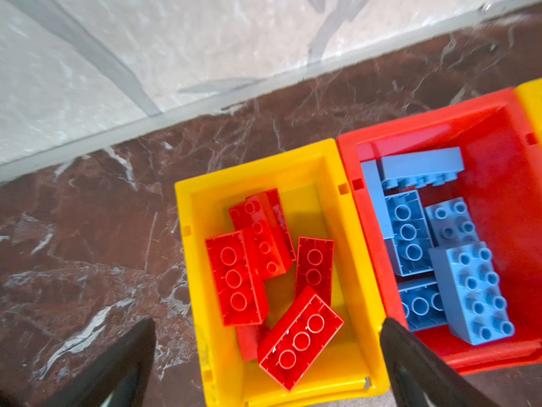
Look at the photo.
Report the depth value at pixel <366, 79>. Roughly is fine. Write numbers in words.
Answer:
Twenty-four centimetres
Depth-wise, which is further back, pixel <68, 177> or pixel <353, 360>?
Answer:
Pixel <68, 177>
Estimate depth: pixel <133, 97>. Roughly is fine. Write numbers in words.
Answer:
Twenty-five centimetres
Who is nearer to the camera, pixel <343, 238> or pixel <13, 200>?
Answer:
Pixel <343, 238>
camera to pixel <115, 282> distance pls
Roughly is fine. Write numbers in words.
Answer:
Twenty-four centimetres
